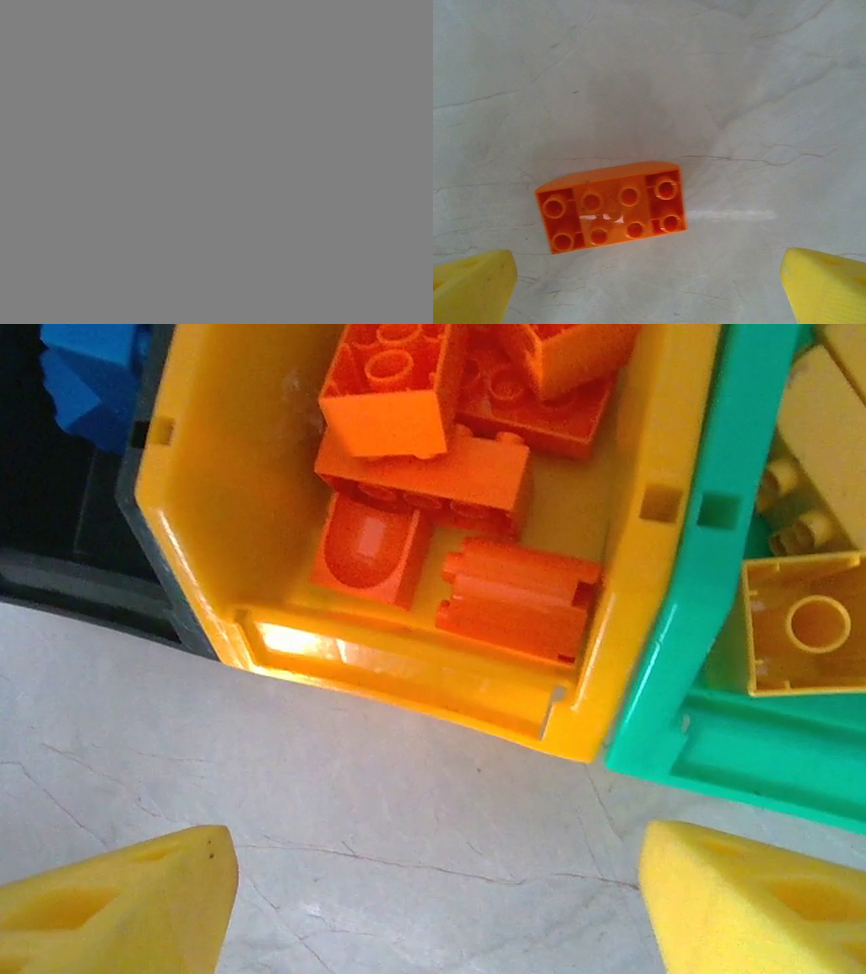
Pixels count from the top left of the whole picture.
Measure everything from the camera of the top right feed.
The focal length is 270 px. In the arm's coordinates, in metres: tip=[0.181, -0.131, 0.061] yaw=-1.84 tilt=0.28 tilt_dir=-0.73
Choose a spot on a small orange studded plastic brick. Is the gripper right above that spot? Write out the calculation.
Small orange studded plastic brick: at (612, 216)
Where the gripper would land: (640, 230)
Error right in the picture ≈ -0.012 m
Error up in the picture ≈ 0.006 m
Picture right, in the arm's axes = (cos(yaw), sin(yaw)) = (cos(-1.84), sin(-1.84)) = (-0.266, -0.964)
Picture up, in the arm's axes = (-sin(yaw), cos(yaw)) = (0.964, -0.266)
Move = error right × picture right + error up × picture up = -0.012 × (-0.266, -0.964) + 0.006 × (0.964, -0.266) = (0.009, 0.010) m
New position = tip + move = (0.181, -0.131) + (0.009, 0.010) = (0.190, -0.121) m
Distance to move = √(0.009² + 0.010²) = 0.013 m
Lined up (within 0.02 m)? 0.013 < 0.02, so yes
